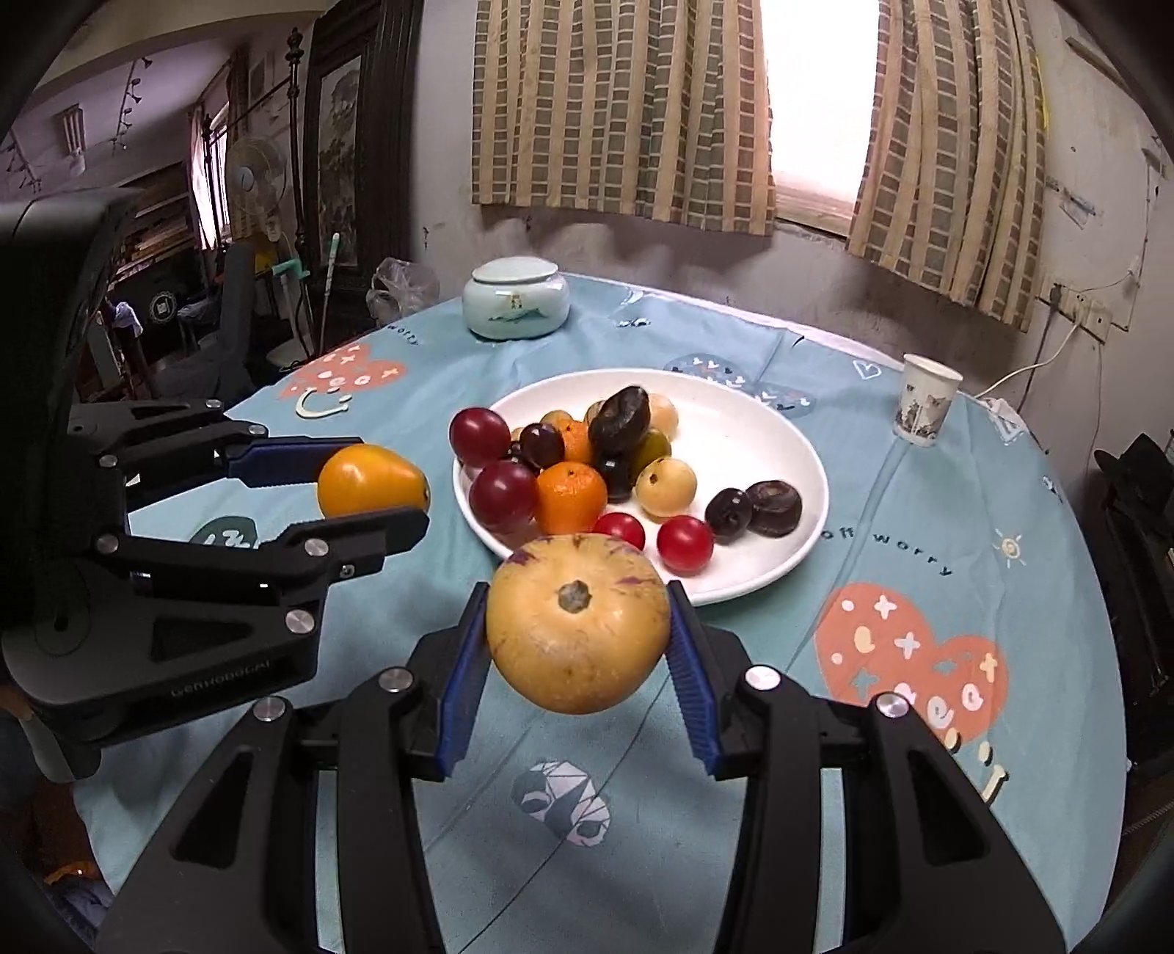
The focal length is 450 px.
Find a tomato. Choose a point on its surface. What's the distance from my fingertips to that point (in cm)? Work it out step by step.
Where the fingertips would meet: pixel (585, 604), depth: about 12.9 cm
Tomato: pixel (682, 541), depth: about 24.2 cm
Forward = object depth - fingertip depth = 24.2 - 12.9 = 11.3 cm
Right of the fingertips: about 5.4 cm
Down from the fingertips: about -0.2 cm
Total distance = sqrt(forward^2 + right^2 + down^2) = sqrt(11.3^2 + 5.4^2 + (-0.2)^2) = 12.5 cm
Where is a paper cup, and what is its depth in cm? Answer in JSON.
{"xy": [927, 385], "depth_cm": 34.5}
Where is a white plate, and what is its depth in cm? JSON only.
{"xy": [731, 439], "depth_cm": 35.4}
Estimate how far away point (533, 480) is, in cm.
24.3
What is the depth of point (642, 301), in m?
0.639
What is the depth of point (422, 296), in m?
1.078
